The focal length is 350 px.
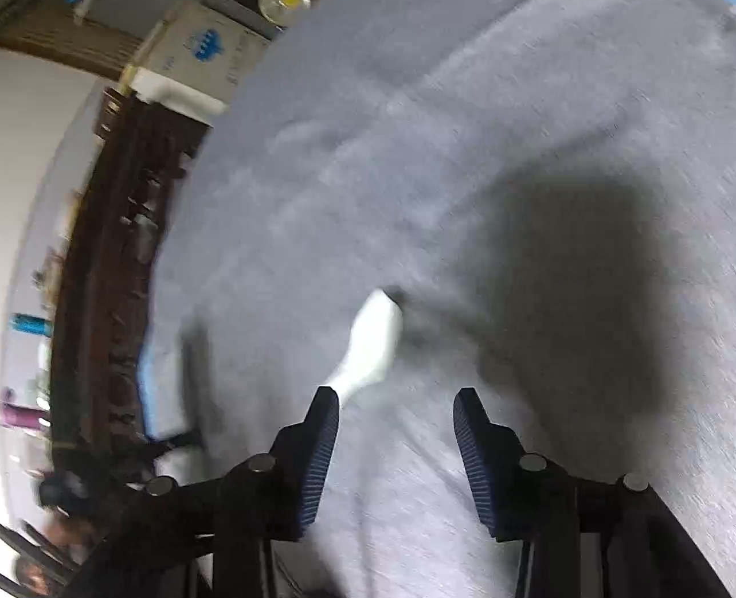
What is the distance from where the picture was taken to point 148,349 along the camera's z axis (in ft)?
1.80

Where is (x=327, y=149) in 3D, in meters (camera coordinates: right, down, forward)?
(-0.035, -0.123, 0.271)

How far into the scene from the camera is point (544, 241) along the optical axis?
144 millimetres

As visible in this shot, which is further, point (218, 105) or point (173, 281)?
point (218, 105)

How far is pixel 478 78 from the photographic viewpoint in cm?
18.2

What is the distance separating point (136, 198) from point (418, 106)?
2.214ft

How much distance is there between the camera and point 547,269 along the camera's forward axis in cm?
14.2

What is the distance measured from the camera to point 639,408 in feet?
0.34

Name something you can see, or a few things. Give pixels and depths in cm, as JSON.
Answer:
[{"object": "white spoon", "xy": [376, 344], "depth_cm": 19.7}]

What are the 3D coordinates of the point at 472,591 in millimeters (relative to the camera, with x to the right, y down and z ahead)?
(51, 151, 129)

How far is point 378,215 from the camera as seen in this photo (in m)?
0.22

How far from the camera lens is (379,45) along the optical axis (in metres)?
0.26

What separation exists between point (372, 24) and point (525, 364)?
1.121ft

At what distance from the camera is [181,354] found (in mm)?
419

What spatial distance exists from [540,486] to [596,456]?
0.245 ft

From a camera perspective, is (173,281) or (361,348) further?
(173,281)

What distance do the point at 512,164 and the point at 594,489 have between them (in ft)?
0.50

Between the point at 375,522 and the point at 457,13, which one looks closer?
the point at 375,522
